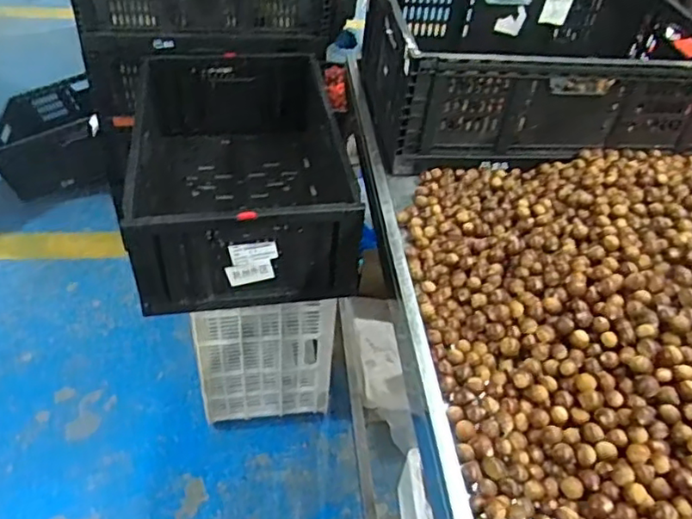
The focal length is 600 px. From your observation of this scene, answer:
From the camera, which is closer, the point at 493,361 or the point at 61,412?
the point at 493,361

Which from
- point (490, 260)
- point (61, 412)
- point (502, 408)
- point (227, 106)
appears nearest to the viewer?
point (502, 408)

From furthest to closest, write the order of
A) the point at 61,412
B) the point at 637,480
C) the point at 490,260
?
the point at 61,412, the point at 490,260, the point at 637,480

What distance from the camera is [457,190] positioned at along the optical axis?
3.313 ft

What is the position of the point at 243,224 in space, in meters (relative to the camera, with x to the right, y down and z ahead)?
(-0.174, -0.061, 1.013)

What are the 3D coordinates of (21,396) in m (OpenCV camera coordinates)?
(-0.867, 0.364, 1.612)

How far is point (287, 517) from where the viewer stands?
1.46 m

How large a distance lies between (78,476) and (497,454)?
1.19 meters

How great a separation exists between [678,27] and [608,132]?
30.9cm

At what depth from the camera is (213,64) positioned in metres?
1.38

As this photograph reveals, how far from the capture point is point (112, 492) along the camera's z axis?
1447mm

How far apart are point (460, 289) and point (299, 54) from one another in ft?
2.57

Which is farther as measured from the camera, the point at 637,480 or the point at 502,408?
the point at 502,408

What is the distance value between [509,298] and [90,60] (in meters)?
1.13

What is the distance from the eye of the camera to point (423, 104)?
0.94 m

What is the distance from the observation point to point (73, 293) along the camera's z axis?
6.073ft

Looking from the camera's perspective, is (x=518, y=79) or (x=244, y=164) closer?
(x=518, y=79)

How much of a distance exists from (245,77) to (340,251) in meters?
0.57

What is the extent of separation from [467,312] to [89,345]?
4.329 ft

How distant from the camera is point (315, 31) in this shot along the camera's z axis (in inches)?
53.79

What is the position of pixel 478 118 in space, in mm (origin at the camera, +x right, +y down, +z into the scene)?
(216, -232, 981)

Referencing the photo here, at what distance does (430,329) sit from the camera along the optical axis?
788mm

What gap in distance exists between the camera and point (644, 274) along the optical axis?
0.78 m
